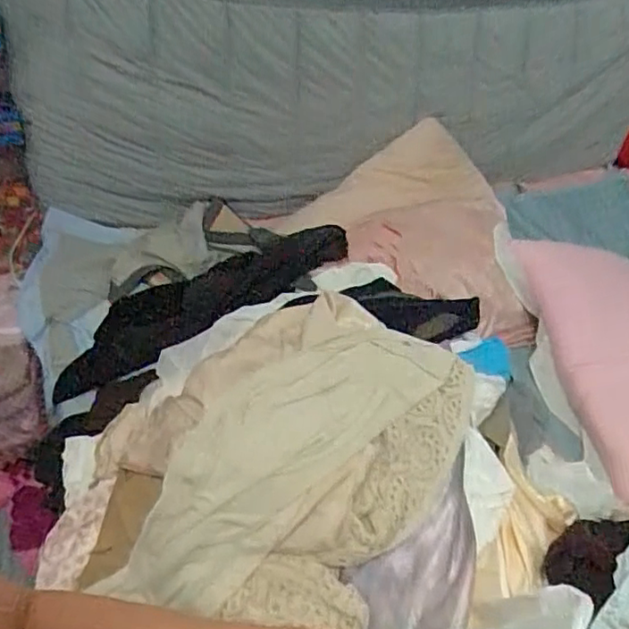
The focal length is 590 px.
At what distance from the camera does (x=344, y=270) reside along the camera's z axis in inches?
47.81

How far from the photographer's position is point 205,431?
82.4cm

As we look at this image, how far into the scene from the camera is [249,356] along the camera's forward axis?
90.2cm

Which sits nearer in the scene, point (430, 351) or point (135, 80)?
point (430, 351)

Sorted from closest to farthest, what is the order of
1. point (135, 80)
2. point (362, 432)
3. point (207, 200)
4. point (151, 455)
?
point (362, 432) → point (151, 455) → point (135, 80) → point (207, 200)

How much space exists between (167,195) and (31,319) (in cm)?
42.9

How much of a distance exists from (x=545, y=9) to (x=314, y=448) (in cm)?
143.8

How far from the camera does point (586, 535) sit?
82.3cm

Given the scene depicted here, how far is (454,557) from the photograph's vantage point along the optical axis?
71.8cm

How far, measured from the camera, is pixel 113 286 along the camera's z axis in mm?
1249

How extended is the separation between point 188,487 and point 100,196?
85.6 centimetres

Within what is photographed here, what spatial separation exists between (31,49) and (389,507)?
1115 millimetres

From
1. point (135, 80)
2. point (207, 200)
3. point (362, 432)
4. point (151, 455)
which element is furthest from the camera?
point (207, 200)

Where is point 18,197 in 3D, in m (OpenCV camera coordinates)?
(-0.670, -0.264, 1.326)

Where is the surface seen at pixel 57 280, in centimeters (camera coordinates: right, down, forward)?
(-56.8, -7.7, 130.3)

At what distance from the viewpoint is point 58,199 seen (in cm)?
138.3

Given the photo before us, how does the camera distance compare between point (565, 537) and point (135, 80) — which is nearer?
point (565, 537)

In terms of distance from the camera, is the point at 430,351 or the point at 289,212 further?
the point at 289,212

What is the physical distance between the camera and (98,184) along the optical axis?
1349mm

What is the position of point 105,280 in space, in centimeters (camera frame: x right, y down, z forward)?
(-44.9, -7.3, 126.5)

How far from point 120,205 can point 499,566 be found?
110.8cm

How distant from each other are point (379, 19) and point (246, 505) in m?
1.195

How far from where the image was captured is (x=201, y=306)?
1226 millimetres
